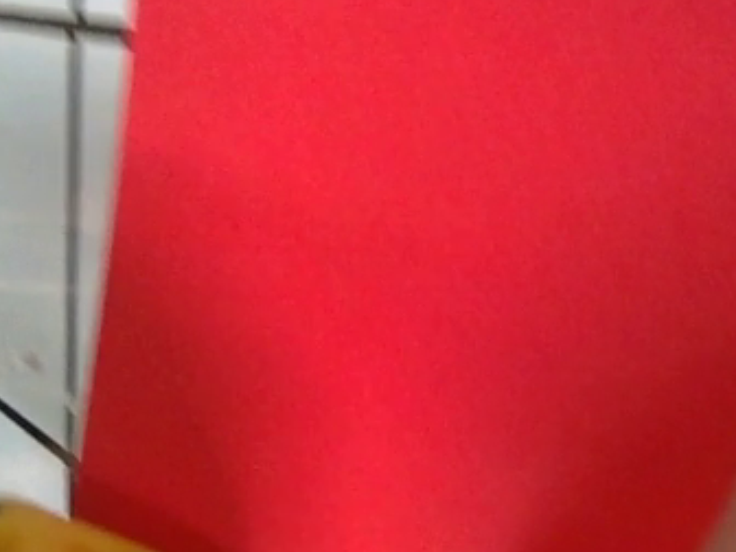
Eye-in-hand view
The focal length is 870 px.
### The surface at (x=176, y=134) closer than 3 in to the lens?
No.

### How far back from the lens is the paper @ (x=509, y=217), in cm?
Approx. 8.0 cm.

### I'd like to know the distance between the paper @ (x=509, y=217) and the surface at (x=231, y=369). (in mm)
Approx. 47 mm.

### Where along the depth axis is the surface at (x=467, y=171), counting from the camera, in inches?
Approx. 3.2 in.

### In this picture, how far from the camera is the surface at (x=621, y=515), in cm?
Approx. 8.0 cm.

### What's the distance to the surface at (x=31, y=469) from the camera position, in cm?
Approx. 23.3 cm.

